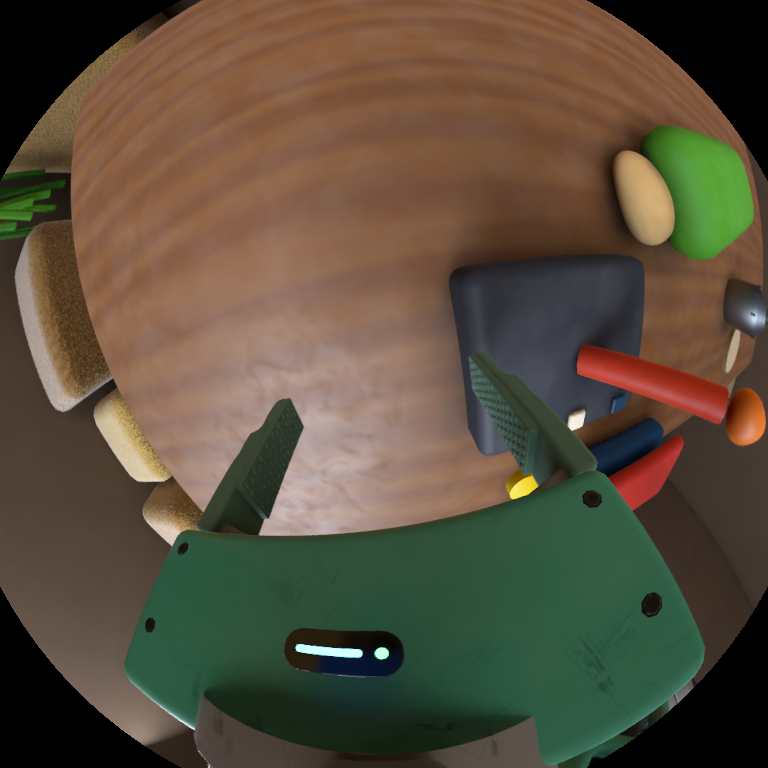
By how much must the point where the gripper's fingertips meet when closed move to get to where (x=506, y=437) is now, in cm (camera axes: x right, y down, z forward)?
(5.2, 1.7, -4.8)

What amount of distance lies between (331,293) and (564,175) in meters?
0.229

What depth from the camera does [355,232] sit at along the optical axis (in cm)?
16.5

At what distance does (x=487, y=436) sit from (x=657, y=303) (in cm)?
28.5

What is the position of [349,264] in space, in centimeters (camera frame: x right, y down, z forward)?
(-2.5, -8.7, 17.5)

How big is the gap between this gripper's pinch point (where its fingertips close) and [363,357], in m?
0.069

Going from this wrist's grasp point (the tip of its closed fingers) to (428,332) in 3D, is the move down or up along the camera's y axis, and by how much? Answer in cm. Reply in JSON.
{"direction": "up", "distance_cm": 4.6}

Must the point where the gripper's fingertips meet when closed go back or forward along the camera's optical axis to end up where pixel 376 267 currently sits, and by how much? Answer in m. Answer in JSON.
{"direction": "forward", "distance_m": 0.031}

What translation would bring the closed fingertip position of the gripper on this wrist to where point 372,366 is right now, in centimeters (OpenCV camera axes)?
(-0.7, -2.0, 6.5)

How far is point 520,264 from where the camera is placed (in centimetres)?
13.5

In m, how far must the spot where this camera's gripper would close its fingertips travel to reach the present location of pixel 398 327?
0.072

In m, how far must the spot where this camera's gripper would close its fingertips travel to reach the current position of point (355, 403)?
0.084

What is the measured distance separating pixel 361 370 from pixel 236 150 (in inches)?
8.64

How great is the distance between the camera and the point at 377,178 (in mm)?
147

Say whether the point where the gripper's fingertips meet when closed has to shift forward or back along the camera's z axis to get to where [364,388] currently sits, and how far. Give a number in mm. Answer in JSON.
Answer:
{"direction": "forward", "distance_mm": 74}

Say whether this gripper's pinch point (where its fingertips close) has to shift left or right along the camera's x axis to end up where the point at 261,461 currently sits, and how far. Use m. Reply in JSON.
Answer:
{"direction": "left", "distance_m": 0.051}

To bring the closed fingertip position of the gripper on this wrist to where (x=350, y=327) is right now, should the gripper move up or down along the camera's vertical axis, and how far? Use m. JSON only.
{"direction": "up", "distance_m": 0.049}

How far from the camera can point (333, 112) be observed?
4.63 inches

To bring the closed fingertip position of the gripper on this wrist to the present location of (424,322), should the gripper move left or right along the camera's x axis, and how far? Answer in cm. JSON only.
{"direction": "right", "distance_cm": 3.3}

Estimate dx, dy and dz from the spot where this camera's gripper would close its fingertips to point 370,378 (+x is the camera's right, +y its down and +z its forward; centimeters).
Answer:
(-0.9, -1.0, 7.0)
